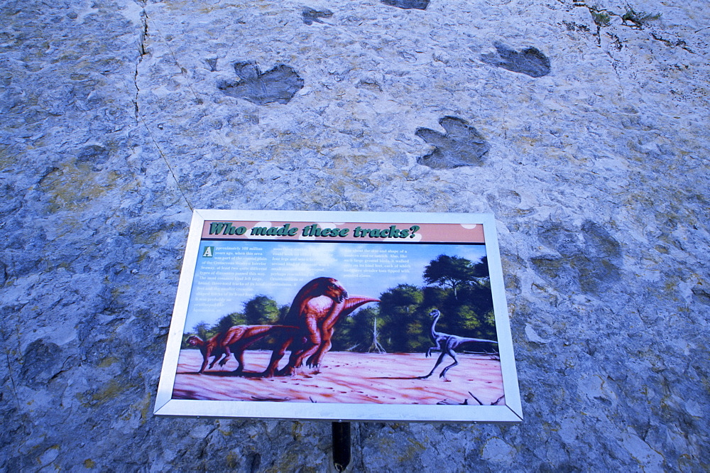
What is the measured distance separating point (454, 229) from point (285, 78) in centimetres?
188

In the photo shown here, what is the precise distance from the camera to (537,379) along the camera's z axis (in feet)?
5.84

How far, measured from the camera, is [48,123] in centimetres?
243

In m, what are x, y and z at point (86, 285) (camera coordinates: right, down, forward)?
(-1.13, 0.20, 1.90)

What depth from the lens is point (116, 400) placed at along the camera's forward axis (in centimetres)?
164

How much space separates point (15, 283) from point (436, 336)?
1734mm

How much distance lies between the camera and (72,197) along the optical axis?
218 cm

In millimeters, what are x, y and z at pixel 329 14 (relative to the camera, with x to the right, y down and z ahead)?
(-192, -1647, 3357)

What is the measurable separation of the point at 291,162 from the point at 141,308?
3.42 ft

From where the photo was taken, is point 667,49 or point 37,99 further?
point 667,49

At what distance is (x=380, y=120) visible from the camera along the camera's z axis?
2691mm

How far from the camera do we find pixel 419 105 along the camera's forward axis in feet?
9.20

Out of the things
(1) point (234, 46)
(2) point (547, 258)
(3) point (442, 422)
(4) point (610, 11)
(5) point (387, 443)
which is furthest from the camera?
(4) point (610, 11)

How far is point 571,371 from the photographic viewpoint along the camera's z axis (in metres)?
1.80

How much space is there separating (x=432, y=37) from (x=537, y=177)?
4.71 feet

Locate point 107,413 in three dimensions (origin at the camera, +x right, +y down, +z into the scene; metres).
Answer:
(-0.88, 0.63, 1.61)

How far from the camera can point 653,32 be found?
3.45 m

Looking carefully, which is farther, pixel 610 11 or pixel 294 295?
pixel 610 11

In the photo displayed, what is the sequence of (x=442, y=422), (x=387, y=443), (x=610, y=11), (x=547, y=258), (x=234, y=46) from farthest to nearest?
(x=610, y=11), (x=234, y=46), (x=547, y=258), (x=387, y=443), (x=442, y=422)

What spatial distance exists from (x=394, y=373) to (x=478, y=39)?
2.83m

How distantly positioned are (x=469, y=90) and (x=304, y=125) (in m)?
1.11

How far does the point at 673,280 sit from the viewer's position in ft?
6.79

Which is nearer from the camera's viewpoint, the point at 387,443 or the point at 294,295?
the point at 294,295
